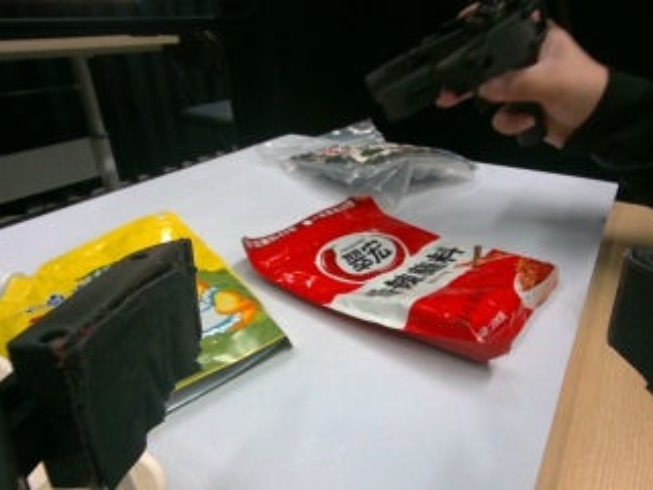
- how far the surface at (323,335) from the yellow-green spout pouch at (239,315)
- 5.4 centimetres.
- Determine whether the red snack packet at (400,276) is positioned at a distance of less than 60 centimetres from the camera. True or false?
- True.
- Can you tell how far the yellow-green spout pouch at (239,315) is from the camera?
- 27.8 centimetres.
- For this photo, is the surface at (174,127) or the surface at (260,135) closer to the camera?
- The surface at (260,135).
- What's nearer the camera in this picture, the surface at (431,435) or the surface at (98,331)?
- The surface at (98,331).
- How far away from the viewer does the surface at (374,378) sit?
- 25.1 centimetres.
